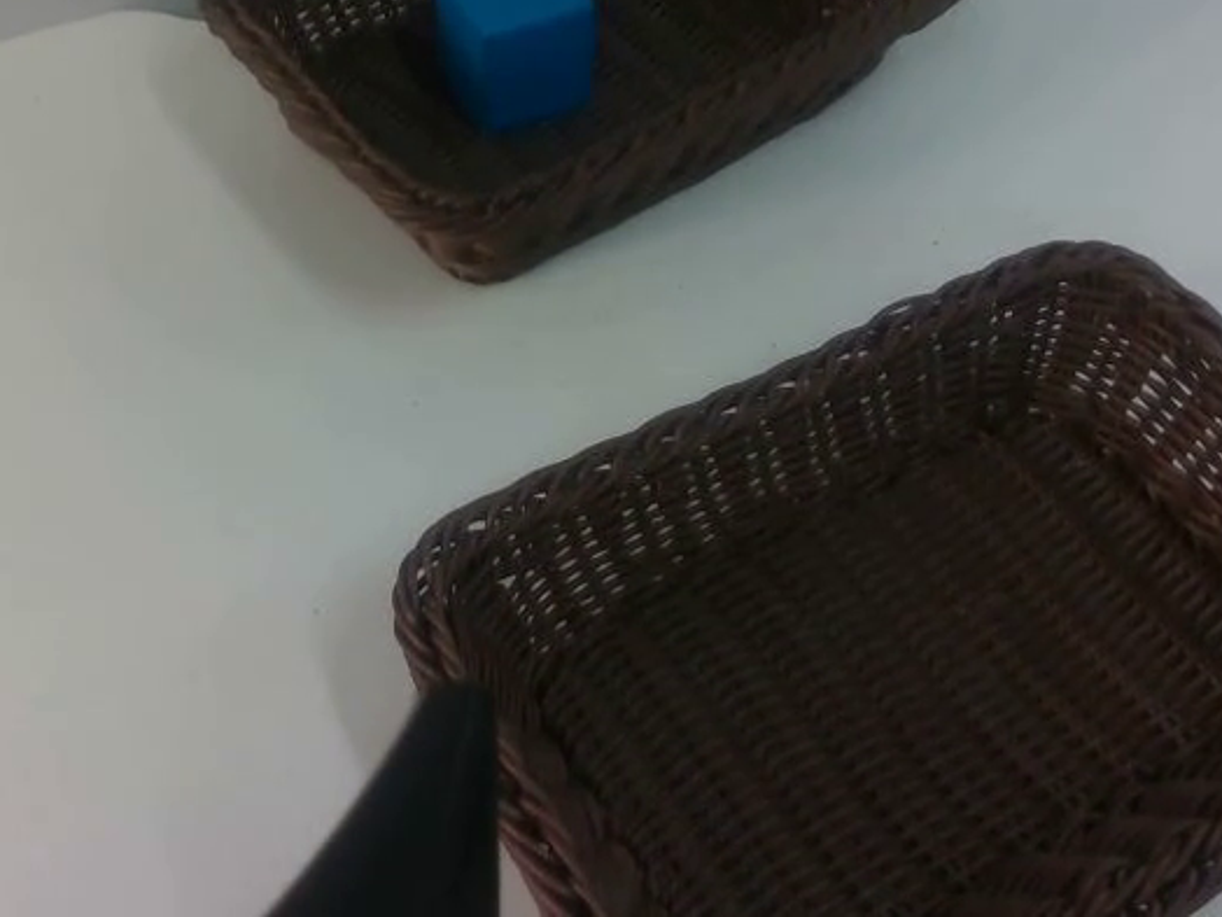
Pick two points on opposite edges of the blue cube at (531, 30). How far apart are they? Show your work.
True size ≈ 6.6 cm
Opposite edges: (442, 54), (593, 14)
Size in the image = √((593 − 442)² + (54 − 14)²) = 156 px
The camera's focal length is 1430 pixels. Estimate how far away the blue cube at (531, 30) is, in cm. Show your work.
Depth = focal length × true size ÷ size in the image = 1430 × 6.6 ÷ 156 = 60.5 cm
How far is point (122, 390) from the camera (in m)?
0.533
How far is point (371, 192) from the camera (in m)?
0.509
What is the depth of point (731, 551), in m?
0.481
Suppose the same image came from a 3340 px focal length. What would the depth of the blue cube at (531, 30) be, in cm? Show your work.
Depth = focal length × true size ÷ size in the image = 3340 × 6.6 ÷ 156 = 141.3 cm
